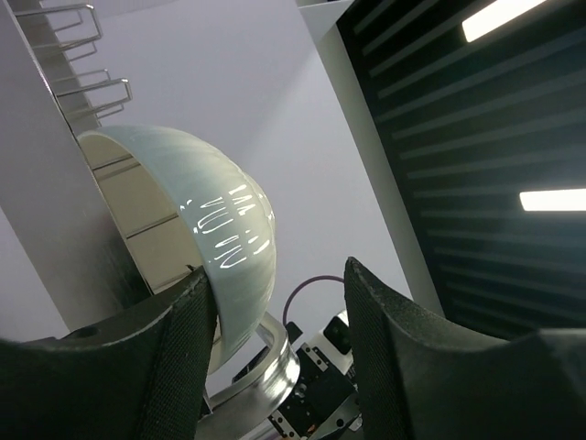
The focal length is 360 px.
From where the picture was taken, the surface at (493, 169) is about 2149 mm away.
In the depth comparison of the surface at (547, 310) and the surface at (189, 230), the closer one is the surface at (189, 230).
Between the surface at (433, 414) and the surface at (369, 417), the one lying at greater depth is the surface at (369, 417).
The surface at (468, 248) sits 2687 mm from the camera.
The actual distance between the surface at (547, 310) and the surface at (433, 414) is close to 2813 mm.
